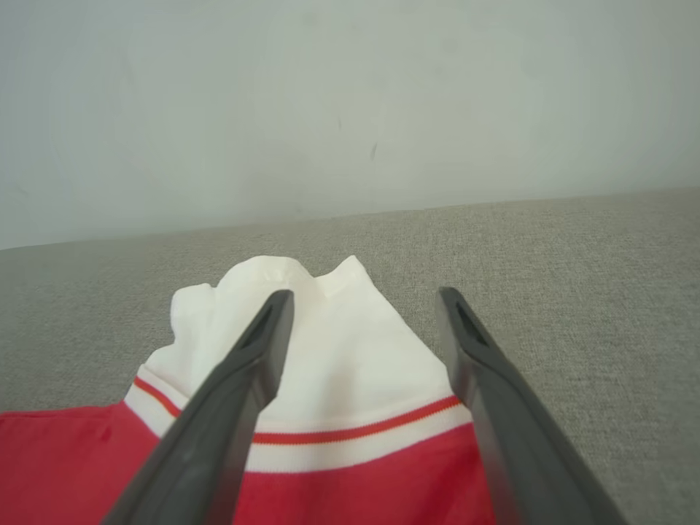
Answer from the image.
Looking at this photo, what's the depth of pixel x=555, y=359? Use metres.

about 0.15 meters

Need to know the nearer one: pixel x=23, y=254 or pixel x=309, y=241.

pixel x=309, y=241

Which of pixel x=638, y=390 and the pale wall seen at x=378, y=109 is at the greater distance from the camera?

the pale wall seen at x=378, y=109

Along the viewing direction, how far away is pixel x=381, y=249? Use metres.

about 0.24 meters

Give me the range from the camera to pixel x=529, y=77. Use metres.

about 0.33 meters

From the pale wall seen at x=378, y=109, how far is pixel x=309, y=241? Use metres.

about 0.21 meters

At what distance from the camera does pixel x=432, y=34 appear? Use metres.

about 0.32 meters

